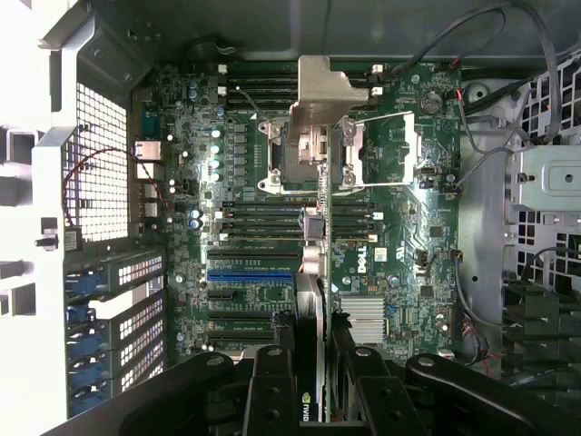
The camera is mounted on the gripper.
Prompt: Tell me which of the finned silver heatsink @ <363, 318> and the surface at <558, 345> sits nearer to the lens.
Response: surface at <558, 345>

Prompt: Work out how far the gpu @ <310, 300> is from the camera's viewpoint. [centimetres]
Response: 14.7

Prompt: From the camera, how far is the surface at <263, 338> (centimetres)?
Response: 35.1

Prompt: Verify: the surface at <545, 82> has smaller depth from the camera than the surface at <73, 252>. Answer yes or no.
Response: No

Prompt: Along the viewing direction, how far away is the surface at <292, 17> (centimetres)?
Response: 27.2

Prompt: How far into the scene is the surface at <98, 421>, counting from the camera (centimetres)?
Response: 7.5

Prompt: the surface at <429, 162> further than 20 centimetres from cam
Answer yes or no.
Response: Yes

